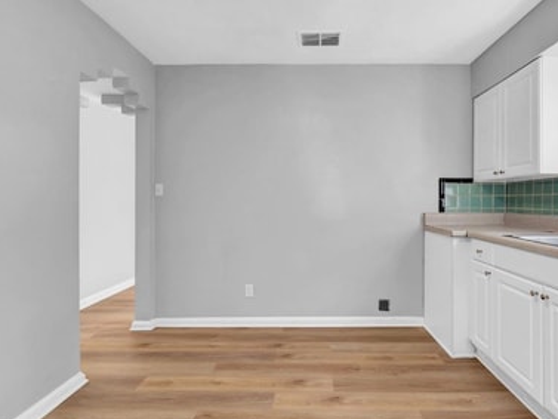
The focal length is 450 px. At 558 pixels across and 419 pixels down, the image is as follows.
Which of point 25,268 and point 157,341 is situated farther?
point 157,341

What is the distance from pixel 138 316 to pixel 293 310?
138 cm

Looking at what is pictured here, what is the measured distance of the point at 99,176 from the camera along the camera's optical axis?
220 inches

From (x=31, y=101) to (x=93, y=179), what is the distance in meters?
3.12

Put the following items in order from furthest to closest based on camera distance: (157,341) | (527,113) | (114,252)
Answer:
1. (114,252)
2. (157,341)
3. (527,113)

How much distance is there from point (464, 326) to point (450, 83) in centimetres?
216

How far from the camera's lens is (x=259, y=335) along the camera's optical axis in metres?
3.81

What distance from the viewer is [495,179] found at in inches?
140

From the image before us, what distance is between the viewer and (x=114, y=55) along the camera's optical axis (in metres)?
3.37

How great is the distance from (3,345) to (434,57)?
3597 millimetres

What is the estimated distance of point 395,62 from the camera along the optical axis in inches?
156

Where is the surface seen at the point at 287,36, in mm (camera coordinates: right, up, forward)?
(77, 1270, 3368)

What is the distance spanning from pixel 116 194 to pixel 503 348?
5.00 meters

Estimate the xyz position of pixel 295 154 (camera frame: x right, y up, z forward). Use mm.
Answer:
(159, 488, 4073)

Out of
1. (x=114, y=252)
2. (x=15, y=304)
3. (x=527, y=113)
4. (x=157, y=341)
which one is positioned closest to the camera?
(x=15, y=304)

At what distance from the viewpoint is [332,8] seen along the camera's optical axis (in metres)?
2.87

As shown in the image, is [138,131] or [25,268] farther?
[138,131]

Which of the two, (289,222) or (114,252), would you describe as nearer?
(289,222)

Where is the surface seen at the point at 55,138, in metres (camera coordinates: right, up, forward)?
(-1.23, 0.39, 2.64)

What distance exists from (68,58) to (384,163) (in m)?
2.54

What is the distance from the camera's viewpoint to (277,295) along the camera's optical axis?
4.08 meters

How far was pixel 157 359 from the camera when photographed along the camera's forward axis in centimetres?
331

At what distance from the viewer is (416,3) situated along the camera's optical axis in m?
2.76
